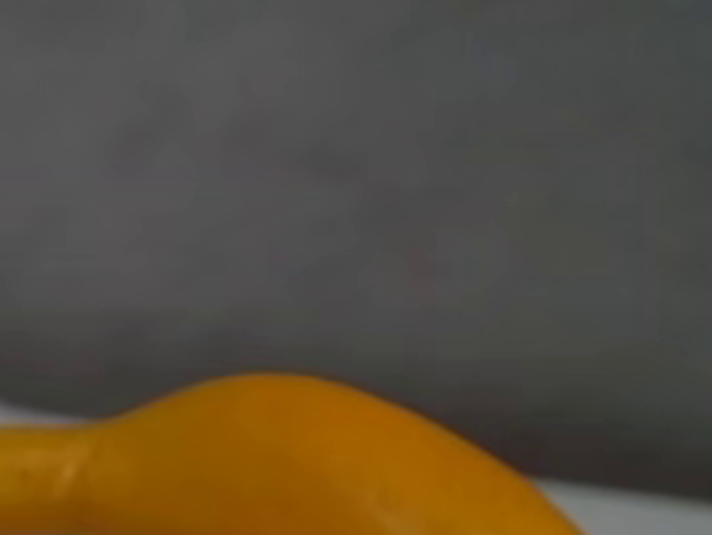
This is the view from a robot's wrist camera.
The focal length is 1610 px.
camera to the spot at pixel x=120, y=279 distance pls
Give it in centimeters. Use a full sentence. Looking through the camera, the spot at pixel x=120, y=279 is about 52.8 centimetres away.
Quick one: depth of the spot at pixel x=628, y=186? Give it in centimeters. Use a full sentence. The depth of the spot at pixel x=628, y=186 is 55.2 centimetres.
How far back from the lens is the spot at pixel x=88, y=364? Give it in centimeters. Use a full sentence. Looking through the camera, the spot at pixel x=88, y=364 is about 54.7 centimetres away.
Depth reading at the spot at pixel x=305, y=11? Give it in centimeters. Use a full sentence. The distance from the camera to the spot at pixel x=305, y=11 is 48.2 centimetres.
